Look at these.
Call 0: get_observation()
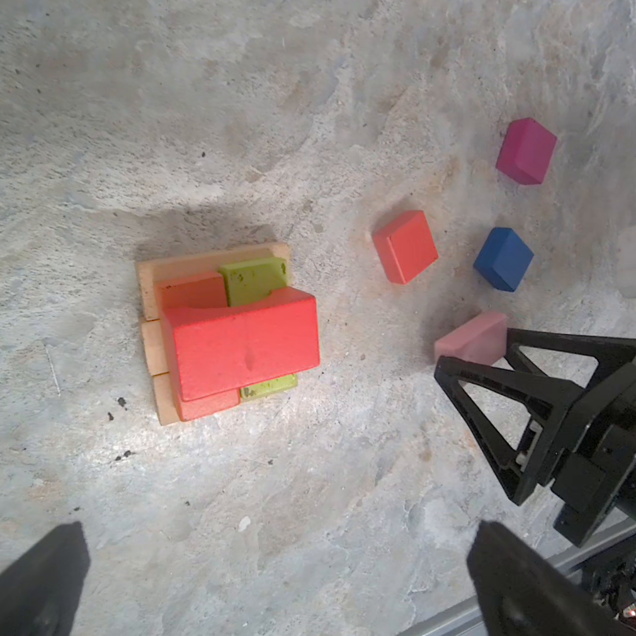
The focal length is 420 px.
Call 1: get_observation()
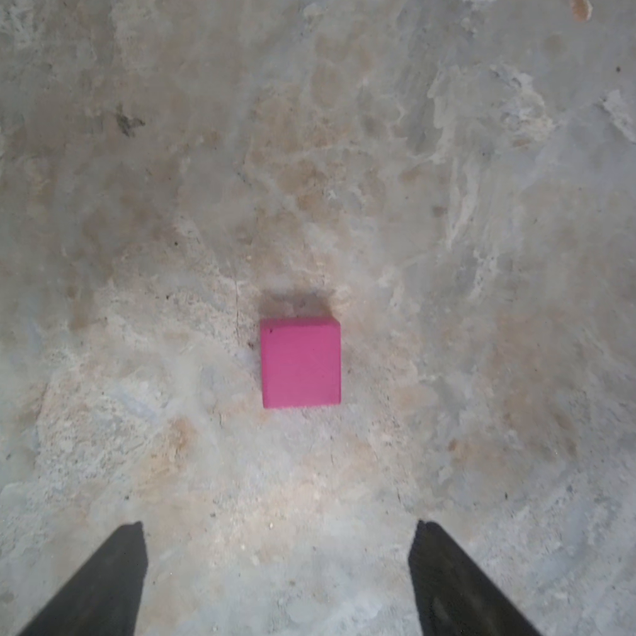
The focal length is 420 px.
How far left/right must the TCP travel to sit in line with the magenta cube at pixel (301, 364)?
Right by 0.008 meters.
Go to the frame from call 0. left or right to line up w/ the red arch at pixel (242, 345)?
Left.
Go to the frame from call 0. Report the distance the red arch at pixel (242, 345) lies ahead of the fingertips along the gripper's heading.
0.079 meters.
